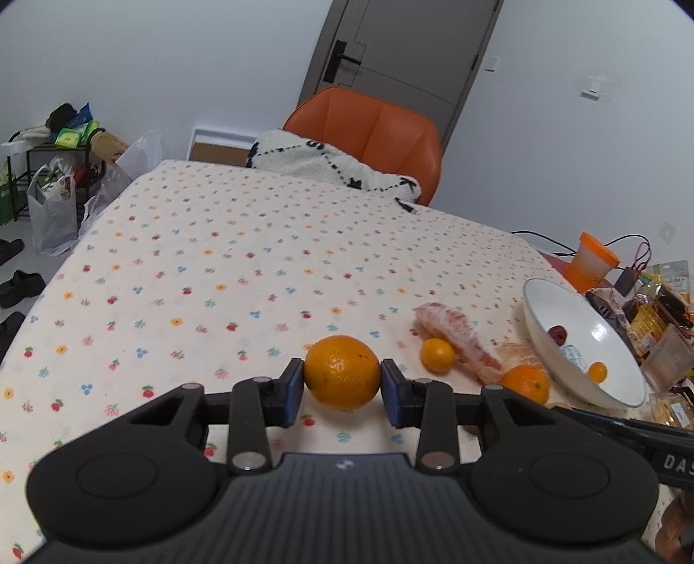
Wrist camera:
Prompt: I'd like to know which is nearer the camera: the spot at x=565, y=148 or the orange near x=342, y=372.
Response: The orange near x=342, y=372

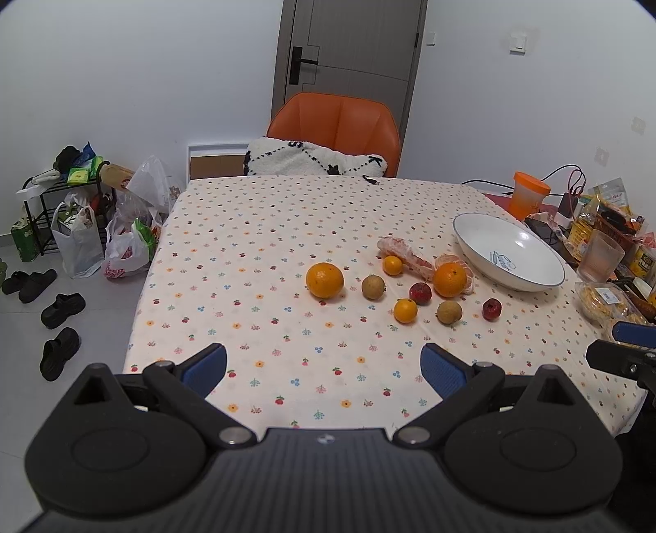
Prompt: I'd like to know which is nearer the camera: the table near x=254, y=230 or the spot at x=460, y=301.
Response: The spot at x=460, y=301

